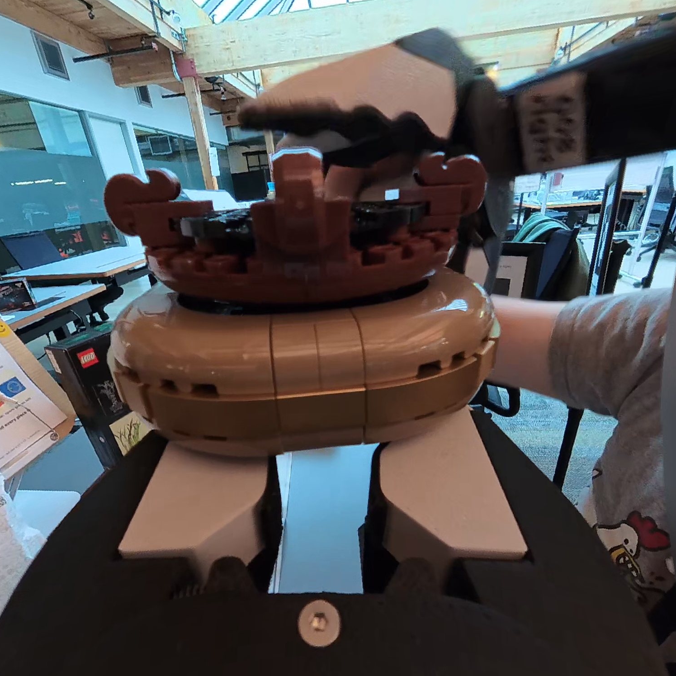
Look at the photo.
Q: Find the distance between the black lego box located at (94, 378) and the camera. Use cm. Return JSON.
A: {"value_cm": 56.7}
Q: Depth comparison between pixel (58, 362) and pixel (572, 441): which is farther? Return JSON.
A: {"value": "pixel (572, 441)"}
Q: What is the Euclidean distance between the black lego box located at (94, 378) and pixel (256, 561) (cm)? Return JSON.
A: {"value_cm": 38.0}
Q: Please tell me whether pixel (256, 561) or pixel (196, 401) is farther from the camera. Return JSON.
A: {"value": "pixel (256, 561)"}
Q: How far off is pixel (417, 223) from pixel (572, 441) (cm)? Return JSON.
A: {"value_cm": 116.7}
